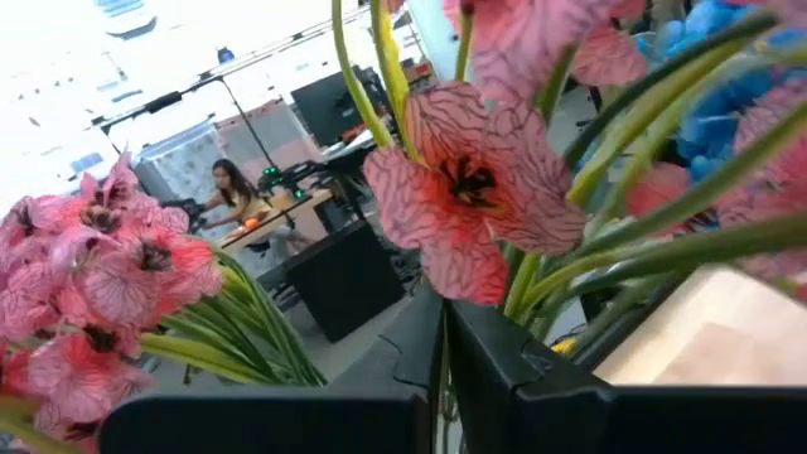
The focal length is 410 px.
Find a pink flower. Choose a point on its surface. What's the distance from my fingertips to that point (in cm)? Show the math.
Where the fingertips would meet: pixel (445, 302), depth ~ 11.0 cm
Pink flower: pixel (488, 187), depth ~ 8.4 cm
Ahead = object depth - fingertip depth = 8.4 - 11.0 = -2.6 cm
Right of the fingertips ~ 0.7 cm
Down from the fingertips ~ -2.8 cm
Straight-line distance = sqrt(ahead**2 + right**2 + down**2) = sqrt((-2.6)**2 + 0.7**2 + (-2.8)**2) = 3.9 cm
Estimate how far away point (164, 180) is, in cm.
340.2
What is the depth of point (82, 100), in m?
3.317
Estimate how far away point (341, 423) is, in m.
0.036
